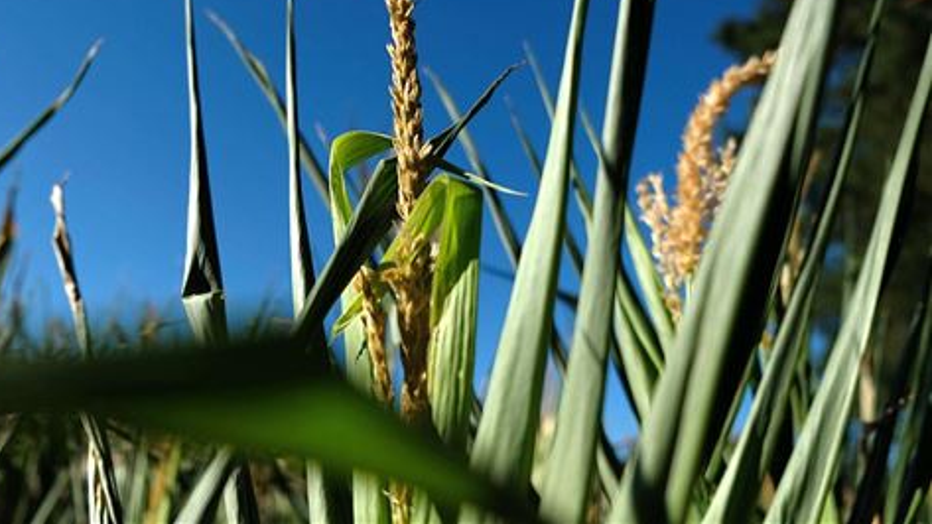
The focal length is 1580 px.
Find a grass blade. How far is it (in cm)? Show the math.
Position in the image: (375, 221)
Opposite edges: (296, 333), (507, 67)
Apparent span = √((507 − 296)² + (333 − 67)²) = 340 px
Actual span ≈ 16.5 cm
Distance = focal length × actual span ÷ apparent span = 1580 × 16.5 ÷ 340 = 76.7 cm
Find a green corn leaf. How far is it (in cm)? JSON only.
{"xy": [201, 209], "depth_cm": 86.7}
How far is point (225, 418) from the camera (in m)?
0.477
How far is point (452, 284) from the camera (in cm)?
85.3
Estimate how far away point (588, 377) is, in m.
0.690
